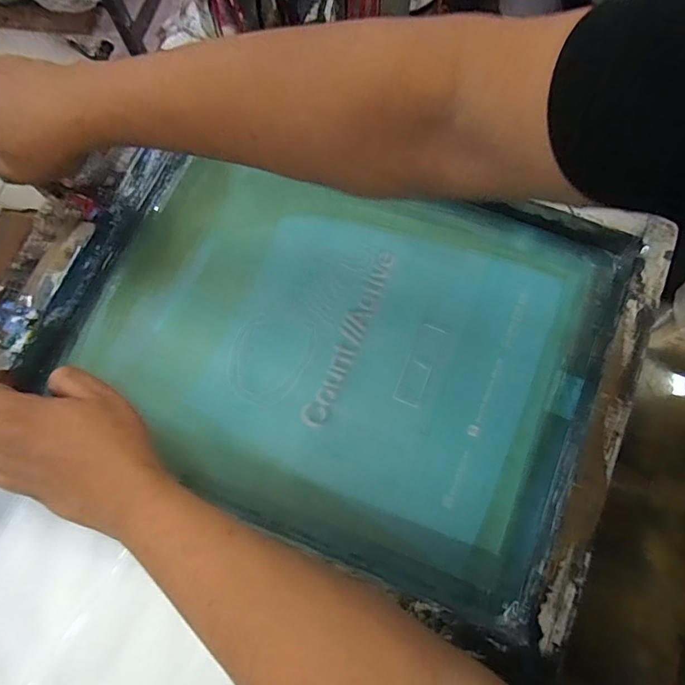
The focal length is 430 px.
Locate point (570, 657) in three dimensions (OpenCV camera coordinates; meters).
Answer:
(0.233, 0.321, 0.399)

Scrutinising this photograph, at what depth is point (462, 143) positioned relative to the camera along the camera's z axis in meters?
0.224

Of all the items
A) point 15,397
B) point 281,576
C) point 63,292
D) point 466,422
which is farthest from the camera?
point 63,292

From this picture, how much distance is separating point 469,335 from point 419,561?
20.1cm

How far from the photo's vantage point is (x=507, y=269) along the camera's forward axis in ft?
1.343

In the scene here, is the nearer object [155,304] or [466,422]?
[466,422]

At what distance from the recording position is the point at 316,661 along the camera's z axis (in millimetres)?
209

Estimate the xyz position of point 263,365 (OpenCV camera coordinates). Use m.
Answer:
(-0.069, 0.022, 0.390)

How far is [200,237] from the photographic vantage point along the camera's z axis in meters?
0.428

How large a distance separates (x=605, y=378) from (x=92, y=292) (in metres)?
0.463

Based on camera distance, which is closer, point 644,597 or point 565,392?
point 565,392

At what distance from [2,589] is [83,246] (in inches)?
11.70

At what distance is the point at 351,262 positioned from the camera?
1.367 ft

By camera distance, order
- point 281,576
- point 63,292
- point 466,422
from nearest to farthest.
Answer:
1. point 281,576
2. point 466,422
3. point 63,292

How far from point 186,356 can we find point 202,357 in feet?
0.049

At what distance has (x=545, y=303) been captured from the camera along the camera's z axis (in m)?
0.397

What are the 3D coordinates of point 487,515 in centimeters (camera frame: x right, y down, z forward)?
(12.1, 14.4, 34.0)

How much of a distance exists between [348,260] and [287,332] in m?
0.091

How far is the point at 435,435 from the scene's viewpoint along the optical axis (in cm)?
36.4

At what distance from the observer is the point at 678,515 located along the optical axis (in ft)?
1.475

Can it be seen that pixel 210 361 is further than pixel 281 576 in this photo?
Yes

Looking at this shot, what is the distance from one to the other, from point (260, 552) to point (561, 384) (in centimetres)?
28.6

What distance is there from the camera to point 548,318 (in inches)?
15.44
